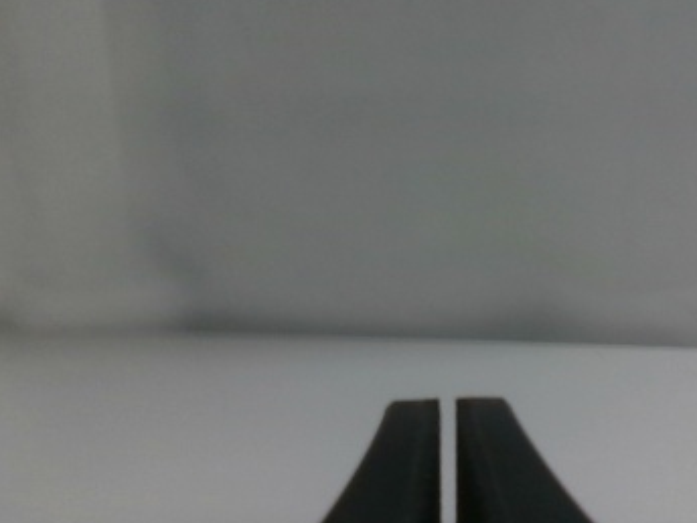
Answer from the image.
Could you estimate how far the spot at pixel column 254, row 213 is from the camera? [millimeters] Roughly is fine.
630mm
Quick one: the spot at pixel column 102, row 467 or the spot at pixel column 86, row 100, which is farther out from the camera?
the spot at pixel column 86, row 100
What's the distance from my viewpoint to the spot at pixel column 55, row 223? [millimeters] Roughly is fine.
652mm
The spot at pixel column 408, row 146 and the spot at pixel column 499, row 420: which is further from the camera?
the spot at pixel column 408, row 146
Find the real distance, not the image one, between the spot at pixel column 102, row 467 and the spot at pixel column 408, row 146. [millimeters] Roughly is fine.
265mm
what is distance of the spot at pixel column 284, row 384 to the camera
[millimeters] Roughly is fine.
591mm
